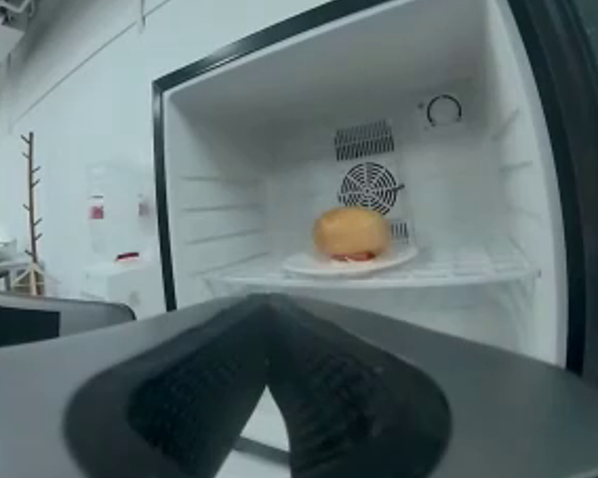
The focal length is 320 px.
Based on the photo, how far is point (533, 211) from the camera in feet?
0.748

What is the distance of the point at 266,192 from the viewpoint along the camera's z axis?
50.9 cm

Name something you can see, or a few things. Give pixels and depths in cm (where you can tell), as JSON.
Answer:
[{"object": "flat white plate", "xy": [384, 260], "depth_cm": 35.1}, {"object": "food", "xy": [348, 232], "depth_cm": 35.0}, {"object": "white wire shelf", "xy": [474, 270]}, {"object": "round fan grille", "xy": [369, 188], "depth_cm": 44.1}, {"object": "open fridge", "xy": [222, 175], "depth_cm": 42.4}]

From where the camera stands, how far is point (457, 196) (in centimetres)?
38.9

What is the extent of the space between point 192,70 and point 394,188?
0.989 ft

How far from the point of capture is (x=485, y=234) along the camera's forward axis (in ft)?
1.256

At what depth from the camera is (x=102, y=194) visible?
121.4 centimetres

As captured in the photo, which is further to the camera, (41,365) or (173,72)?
(173,72)

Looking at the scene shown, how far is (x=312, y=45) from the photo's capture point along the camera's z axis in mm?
256

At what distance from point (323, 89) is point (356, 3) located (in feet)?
0.503

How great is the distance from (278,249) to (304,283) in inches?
7.43

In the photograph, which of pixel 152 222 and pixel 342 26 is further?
pixel 152 222

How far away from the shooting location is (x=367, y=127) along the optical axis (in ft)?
1.394

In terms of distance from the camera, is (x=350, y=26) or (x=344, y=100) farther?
(x=344, y=100)

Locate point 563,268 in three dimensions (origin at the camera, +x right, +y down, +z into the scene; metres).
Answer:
(0.180, 0.032, 0.195)

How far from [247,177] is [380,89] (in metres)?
0.233

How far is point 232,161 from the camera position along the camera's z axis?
443mm

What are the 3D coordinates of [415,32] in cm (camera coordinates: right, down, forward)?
(11.3, -18.3, 24.3)
